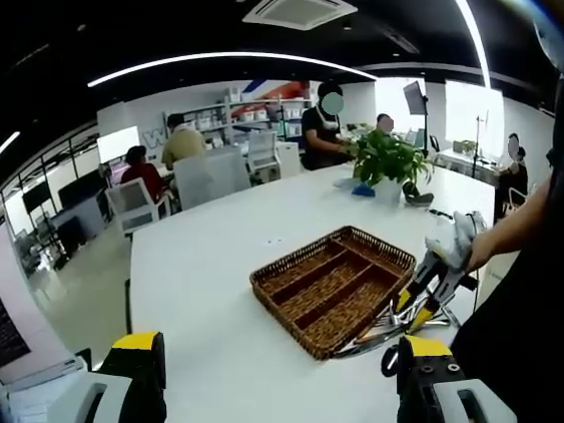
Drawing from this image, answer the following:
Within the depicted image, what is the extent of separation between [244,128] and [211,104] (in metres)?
0.976

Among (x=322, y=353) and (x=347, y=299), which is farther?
(x=347, y=299)

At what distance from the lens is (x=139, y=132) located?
3480 millimetres

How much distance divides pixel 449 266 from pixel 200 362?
456 millimetres

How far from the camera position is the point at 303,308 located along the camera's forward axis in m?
0.406

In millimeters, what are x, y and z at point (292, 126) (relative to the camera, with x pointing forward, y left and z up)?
(4238, -207, 1794)

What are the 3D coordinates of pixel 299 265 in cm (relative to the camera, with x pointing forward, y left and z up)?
(52.6, -4.3, -13.6)

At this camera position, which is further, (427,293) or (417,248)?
(417,248)

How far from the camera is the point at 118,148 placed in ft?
10.618

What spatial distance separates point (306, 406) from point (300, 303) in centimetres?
22.3

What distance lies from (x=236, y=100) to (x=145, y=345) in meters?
4.816

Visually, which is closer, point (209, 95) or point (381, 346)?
point (381, 346)

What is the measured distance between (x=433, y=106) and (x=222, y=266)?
506.3 centimetres

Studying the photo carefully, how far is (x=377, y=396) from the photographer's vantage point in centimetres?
22.6

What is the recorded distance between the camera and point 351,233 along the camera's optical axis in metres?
0.614

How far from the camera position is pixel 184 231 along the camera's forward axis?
2.436 feet

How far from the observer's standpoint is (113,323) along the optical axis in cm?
121.6

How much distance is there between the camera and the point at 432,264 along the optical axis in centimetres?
27.6

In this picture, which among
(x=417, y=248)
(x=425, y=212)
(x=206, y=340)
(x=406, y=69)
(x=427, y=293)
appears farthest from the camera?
(x=406, y=69)

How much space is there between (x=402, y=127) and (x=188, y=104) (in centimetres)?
466.8

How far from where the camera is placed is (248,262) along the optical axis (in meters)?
0.559

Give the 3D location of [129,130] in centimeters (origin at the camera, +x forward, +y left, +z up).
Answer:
(330.8, 310.1, 175.1)

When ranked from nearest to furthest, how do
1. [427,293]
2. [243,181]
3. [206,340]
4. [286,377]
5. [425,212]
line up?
[286,377]
[206,340]
[427,293]
[425,212]
[243,181]
